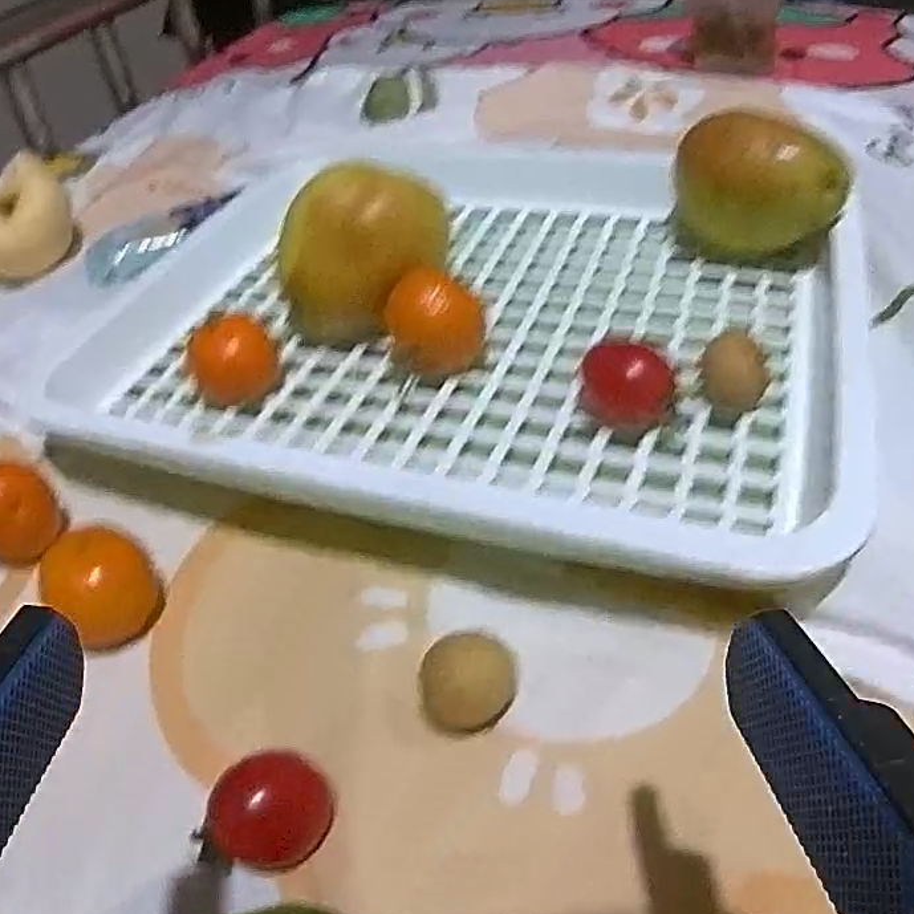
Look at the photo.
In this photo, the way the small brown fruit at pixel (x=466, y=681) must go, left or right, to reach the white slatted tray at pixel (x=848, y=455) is right.
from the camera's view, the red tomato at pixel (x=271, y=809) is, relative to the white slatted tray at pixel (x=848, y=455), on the left.
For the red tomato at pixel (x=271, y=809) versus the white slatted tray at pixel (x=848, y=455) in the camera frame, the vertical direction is down.
